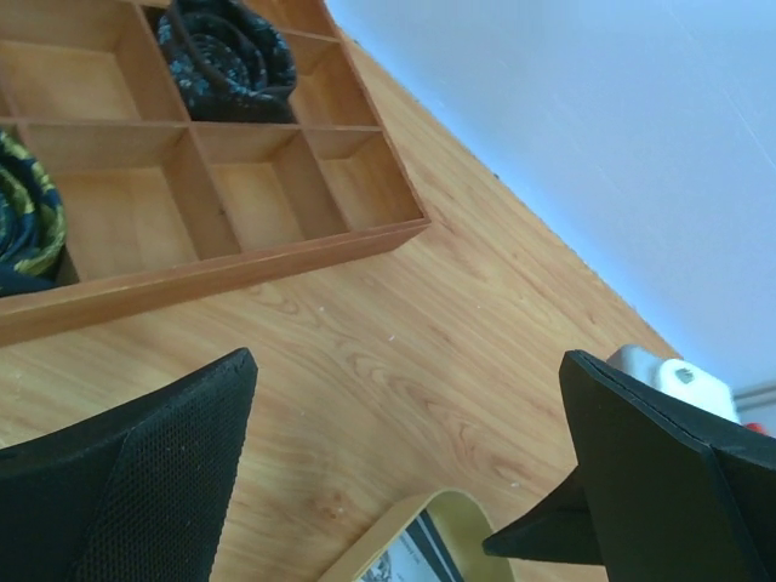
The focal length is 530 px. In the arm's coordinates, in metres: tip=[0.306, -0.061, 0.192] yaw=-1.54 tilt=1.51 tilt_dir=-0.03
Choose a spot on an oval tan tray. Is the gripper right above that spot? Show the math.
Oval tan tray: at (454, 509)
Where the gripper would land: (168, 484)
Error right in the image: about 0.179 m
Error up in the image: about 0.014 m, ignoring height (the point only appears below the landing spot because of the viewpoint)
Image right, in the arm's axes = (cos(yaw), sin(yaw)) = (cos(-1.54), sin(-1.54)) = (0.031, -1.000)
Image up, in the arm's axes = (-sin(yaw), cos(yaw)) = (1.000, 0.031)
Move = error right * image right + error up * image up = 0.179 * (0.031, -1.000) + 0.014 * (1.000, 0.031) = (0.020, -0.179) m
Target = tip + move = (0.306, -0.061) + (0.020, -0.179) = (0.326, -0.240) m
Length of the move = sqrt(0.020^2 + (-0.179)^2) = 0.180 m
Lined up (within 0.02 m)? 0.180 >= 0.02, so no
